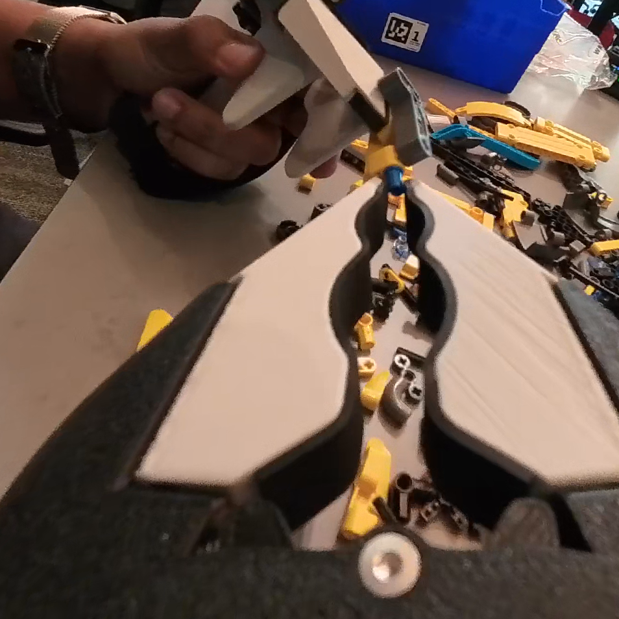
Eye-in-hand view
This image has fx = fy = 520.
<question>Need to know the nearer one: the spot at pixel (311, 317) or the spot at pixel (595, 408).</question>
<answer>the spot at pixel (595, 408)</answer>
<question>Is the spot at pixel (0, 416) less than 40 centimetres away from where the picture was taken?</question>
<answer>yes</answer>
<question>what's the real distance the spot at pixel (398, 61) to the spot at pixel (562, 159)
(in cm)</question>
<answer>20.1 centimetres</answer>
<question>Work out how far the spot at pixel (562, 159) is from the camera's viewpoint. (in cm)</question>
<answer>39.9 centimetres</answer>
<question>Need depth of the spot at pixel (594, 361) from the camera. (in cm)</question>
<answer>7.5 centimetres</answer>
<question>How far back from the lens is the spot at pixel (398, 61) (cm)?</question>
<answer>49.3 centimetres</answer>
